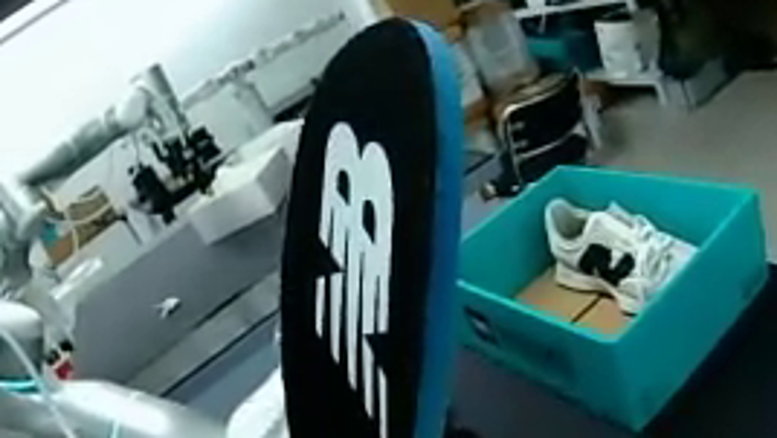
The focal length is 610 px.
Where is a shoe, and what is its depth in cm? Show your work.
Position in the image: (613, 250)
Endpoints: (592, 289), (627, 212)
Size in pixels = sqrt((627 - 592)**2 + (289 - 212)**2) = 85 px
Real size ~ 11.9 cm
Depth = focal length * real size / size in pixels = 610 * 11.9 / 85 = 85.4 cm
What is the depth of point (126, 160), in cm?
392.9
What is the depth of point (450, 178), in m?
0.102
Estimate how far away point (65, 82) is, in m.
3.853
